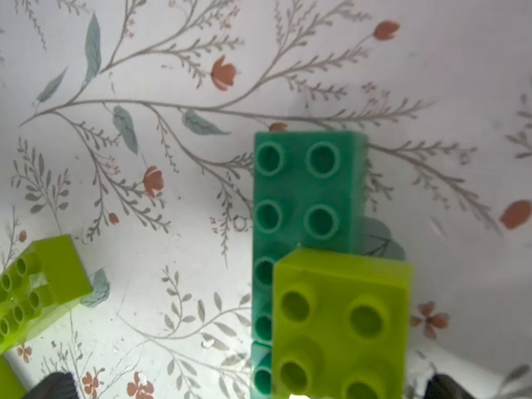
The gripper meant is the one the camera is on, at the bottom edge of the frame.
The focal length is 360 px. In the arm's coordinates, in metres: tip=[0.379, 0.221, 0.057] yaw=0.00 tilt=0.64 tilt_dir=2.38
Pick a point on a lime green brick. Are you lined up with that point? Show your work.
Lime green brick: at (338, 295)
Spot straight below the gripper: (256, 393)
Error right in the picture ≈ 0.022 m
Error up in the picture ≈ 0.029 m
Picture right, in the arm's axes = (cos(yaw), sin(yaw)) = (cos(0.00), sin(0.00)) = (1.000, 0.000)
Picture up, in the arm's axes = (-sin(yaw), cos(yaw)) = (0.000, 1.000)
Move = error right * picture right + error up * picture up = 0.022 * (1.000, 0.000) + 0.029 * (0.000, 1.000) = (0.022, 0.029) m
Goal = tip + move = (0.379, 0.221) + (0.022, 0.029) = (0.401, 0.250) m
Distance to move = sqrt(0.022^2 + 0.029^2) = 0.036 m
Lined up (within 0.02 m)? 0.036 >= 0.02, so no
